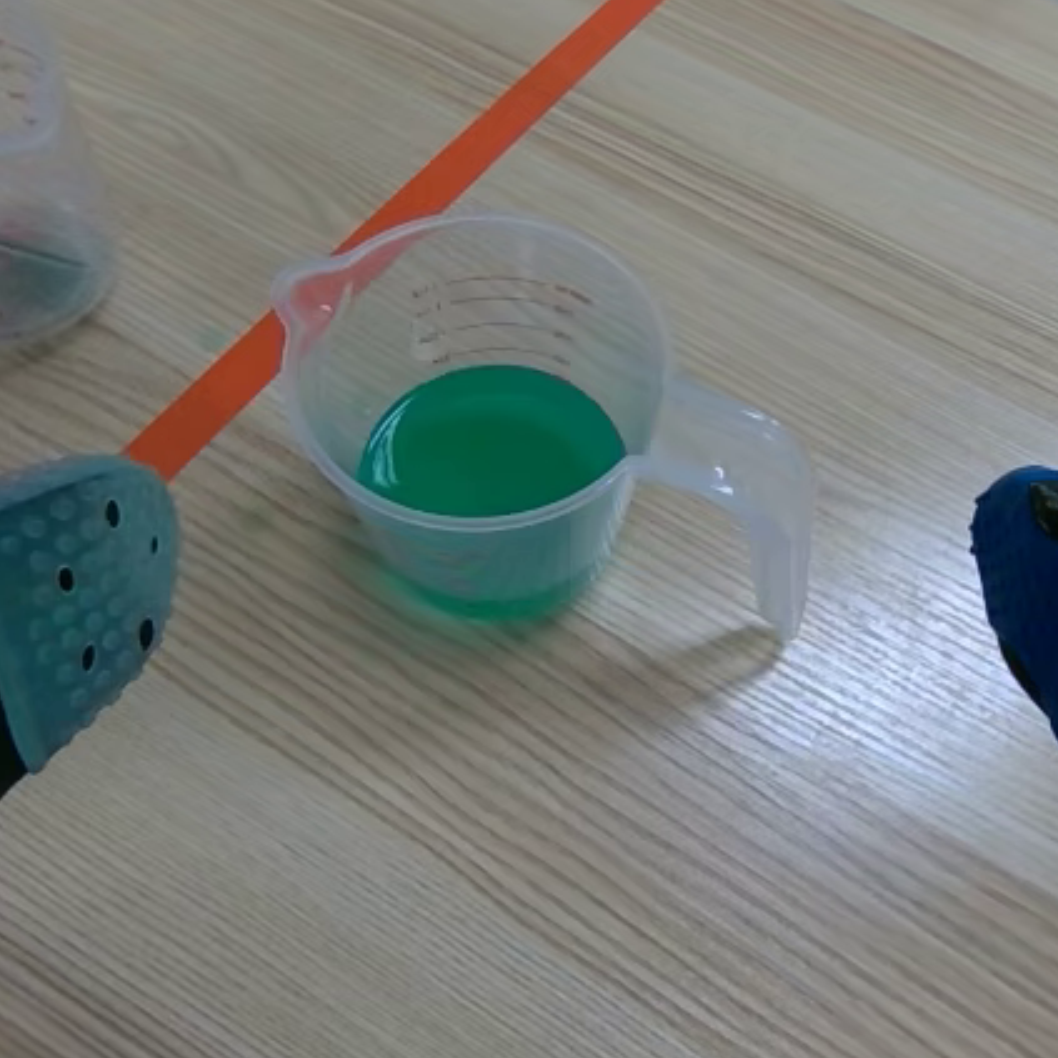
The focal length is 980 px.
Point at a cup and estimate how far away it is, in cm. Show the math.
Location: (463, 291)
Opposite edges: (527, 610), (555, 226)
Size in pixels = sqrt((555 - 527)**2 + (610 - 226)**2) = 385 px
True size ~ 10.6 cm
Depth = focal length * true size / size in pixels = 980 * 10.6 / 385 = 27.0 cm
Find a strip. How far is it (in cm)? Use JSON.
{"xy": [203, 411], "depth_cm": 31.7}
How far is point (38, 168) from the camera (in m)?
0.273
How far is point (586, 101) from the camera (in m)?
0.405
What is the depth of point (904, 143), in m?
0.413
